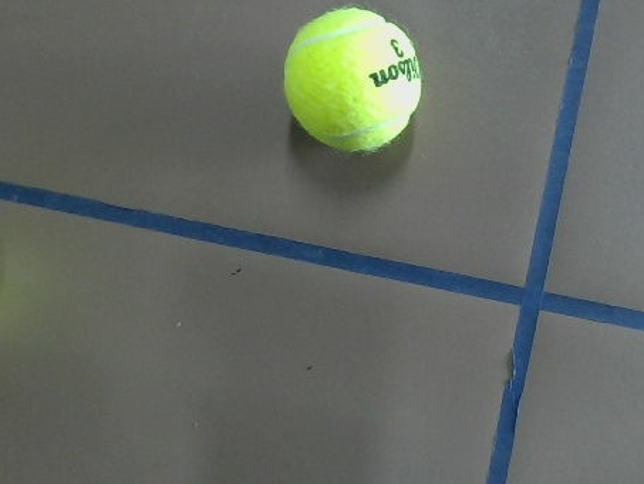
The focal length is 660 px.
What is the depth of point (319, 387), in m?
0.35
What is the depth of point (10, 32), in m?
0.37
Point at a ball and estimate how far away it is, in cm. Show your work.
Position in the image: (351, 69)
Edge pixels: (352, 7), (352, 150)
Size in the image = 150 - 7 = 143 px
Physical size ≈ 6.7 cm
Distance from the camera = focal length * physical size / size in the image = 660 * 6.7 / 143 = 30.9 cm
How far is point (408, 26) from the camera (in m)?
0.37
